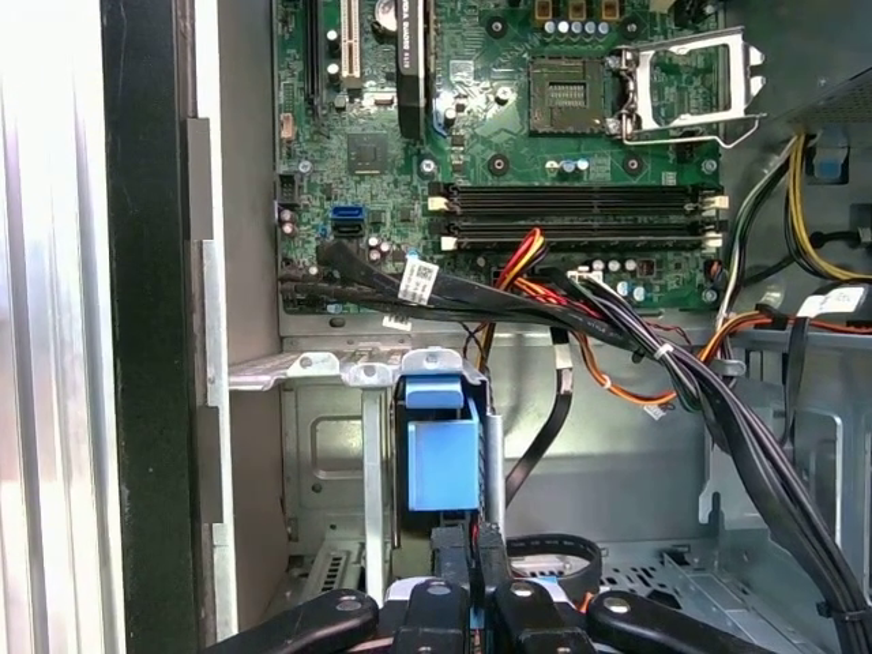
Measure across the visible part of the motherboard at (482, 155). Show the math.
Actual size ≈ 24.3 cm
Edge pixels: (277, 155), (718, 155)
Apparent size = 718 − 277 = 441 px
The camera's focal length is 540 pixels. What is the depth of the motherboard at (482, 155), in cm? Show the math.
Distance from the camera = focal length × actual size ÷ apparent size = 540 × 24.3 ÷ 441 = 29.8 cm
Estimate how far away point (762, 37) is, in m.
0.27
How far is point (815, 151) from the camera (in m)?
0.31
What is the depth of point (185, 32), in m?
0.14
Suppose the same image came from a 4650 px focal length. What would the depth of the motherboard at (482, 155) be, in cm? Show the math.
Distance from the camera = focal length × actual size ÷ apparent size = 4650 × 24.3 ÷ 441 = 256.2 cm
